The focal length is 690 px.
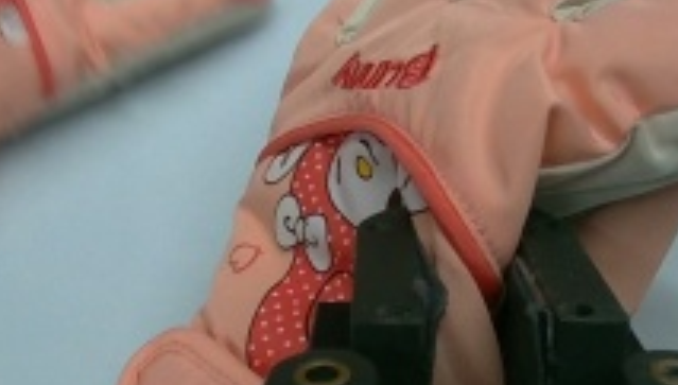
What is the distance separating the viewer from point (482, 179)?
9.2cm

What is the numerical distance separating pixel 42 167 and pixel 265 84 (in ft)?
0.25

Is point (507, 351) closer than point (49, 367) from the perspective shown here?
Yes

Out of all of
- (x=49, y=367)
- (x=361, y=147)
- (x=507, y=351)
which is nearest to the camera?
(x=507, y=351)

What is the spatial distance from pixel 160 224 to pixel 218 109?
4.5 centimetres

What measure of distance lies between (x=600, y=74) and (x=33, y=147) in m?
0.19

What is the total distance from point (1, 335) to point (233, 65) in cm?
11.2

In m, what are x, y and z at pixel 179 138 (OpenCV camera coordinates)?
(-0.051, -0.017, 0.231)

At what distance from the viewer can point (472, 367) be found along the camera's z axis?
0.288 feet

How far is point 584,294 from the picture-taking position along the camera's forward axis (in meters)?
0.08

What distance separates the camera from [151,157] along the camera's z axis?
0.748 feet

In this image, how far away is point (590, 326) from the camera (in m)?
0.07

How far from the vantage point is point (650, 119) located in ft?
0.30

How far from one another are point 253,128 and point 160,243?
0.158 feet

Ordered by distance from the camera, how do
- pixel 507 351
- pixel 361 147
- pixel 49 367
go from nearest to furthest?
pixel 507 351 < pixel 361 147 < pixel 49 367

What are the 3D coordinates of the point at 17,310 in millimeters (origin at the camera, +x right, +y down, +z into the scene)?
(-91, 34, 205)

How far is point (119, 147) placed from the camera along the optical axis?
231 millimetres

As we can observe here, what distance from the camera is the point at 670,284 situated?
0.631ft

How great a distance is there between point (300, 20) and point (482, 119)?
0.17m

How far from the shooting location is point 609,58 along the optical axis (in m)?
0.09

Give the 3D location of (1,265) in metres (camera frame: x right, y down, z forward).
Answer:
(-0.099, 0.022, 0.212)

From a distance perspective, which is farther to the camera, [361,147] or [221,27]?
[221,27]
